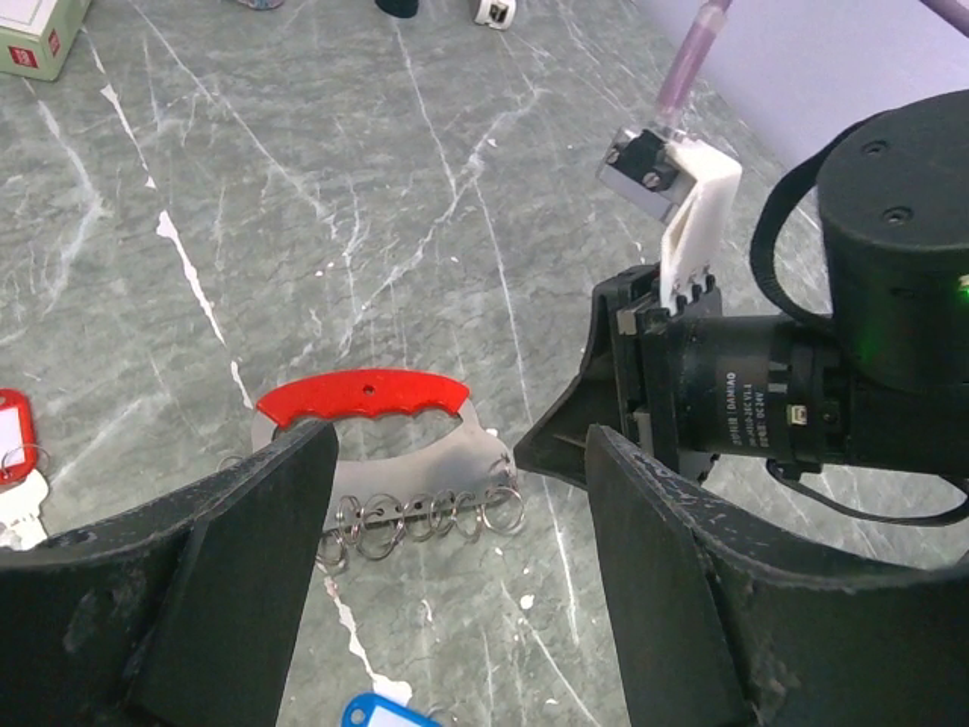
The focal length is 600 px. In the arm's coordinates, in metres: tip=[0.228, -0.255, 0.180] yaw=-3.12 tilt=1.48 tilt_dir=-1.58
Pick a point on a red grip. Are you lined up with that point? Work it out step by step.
Red grip: pixel (365, 393)
Where the gripper would land if lowered vertically: (373, 598)
Error right in the picture ≈ -0.018 m
Error up in the picture ≈ 0.109 m
Picture right, in the arm's axes = (cos(yaw), sin(yaw)) = (cos(-3.12), sin(-3.12)) = (-1.000, -0.022)
Picture up, in the arm's axes = (-sin(yaw), cos(yaw)) = (0.022, -1.000)
Move = error right * picture right + error up * picture up = -0.018 * (-1.000, -0.022) + 0.109 * (0.022, -1.000) = (0.020, -0.109) m
Target = tip + move = (0.228, -0.255) + (0.020, -0.109) = (0.248, -0.364) m
Distance to move = sqrt(0.020^2 + (-0.109)^2) = 0.111 m
Lined up (within 0.02 m)? 0.111 >= 0.02, so no
